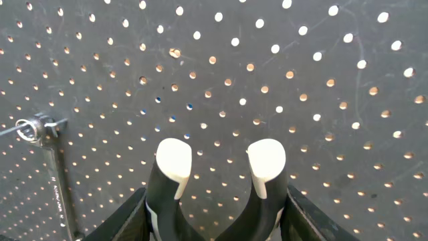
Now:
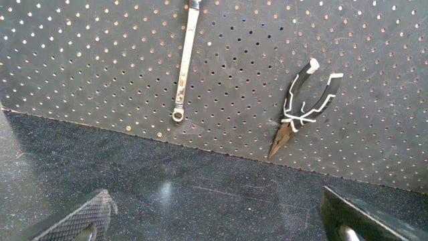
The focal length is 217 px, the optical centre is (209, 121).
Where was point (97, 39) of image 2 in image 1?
out of view
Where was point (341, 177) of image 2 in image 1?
out of view
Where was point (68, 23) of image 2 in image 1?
out of view
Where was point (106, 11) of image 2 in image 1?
out of view
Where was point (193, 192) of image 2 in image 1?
out of view
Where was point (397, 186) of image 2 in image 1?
out of view
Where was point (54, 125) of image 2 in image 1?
out of view
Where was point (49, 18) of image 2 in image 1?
out of view
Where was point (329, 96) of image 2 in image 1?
out of view
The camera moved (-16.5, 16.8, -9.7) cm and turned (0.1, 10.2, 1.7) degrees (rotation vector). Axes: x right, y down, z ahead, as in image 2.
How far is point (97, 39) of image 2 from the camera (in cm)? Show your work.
Match in image 1: out of view, so can't triangulate
Depth by eye ≈ 30.5 cm
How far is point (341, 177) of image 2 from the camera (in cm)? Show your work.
Match in image 1: out of view, so can't triangulate
Depth by eye ≈ 38.4 cm
